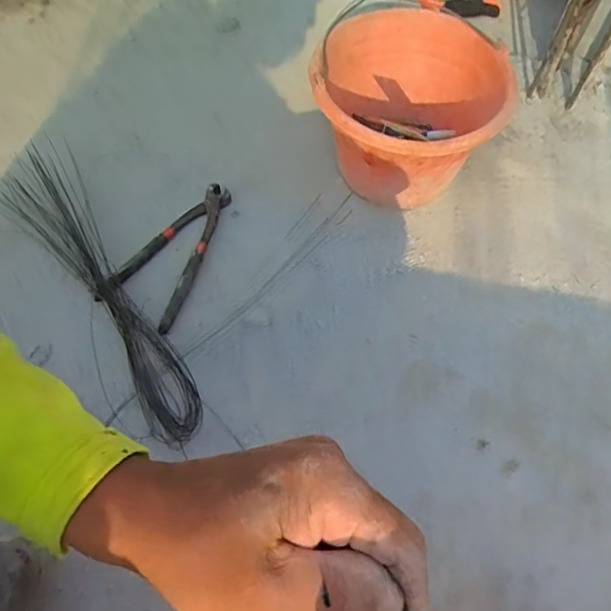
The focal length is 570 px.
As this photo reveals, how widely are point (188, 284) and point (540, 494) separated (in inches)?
18.22

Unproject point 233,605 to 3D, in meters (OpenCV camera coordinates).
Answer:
(-0.024, 0.102, 0.192)

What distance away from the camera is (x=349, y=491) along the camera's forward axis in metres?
0.206

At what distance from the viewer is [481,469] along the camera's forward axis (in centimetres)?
58.9

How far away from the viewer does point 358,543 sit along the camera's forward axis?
0.675 feet

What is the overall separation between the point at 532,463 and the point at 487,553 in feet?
0.347

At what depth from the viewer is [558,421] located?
617mm

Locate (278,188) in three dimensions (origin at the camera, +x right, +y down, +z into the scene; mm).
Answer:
(-38, -164, 795)

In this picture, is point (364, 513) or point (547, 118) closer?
point (364, 513)

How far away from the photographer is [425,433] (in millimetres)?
604

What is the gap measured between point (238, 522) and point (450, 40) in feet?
2.278

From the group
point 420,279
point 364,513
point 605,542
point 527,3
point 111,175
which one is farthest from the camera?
point 527,3

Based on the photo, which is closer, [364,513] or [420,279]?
[364,513]

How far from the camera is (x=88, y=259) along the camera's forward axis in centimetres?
70.4

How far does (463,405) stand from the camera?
62.0 centimetres

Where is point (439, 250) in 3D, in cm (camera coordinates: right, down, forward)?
(17.1, -7.1, 72.5)

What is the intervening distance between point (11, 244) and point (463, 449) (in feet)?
2.022

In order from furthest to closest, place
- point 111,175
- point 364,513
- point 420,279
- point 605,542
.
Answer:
point 111,175 → point 420,279 → point 605,542 → point 364,513

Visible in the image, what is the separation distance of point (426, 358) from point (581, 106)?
49.0 cm

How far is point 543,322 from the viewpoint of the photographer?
67.2 centimetres

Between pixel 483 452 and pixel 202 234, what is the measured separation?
43.3cm

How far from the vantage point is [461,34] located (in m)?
0.703

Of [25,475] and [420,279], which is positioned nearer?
[25,475]
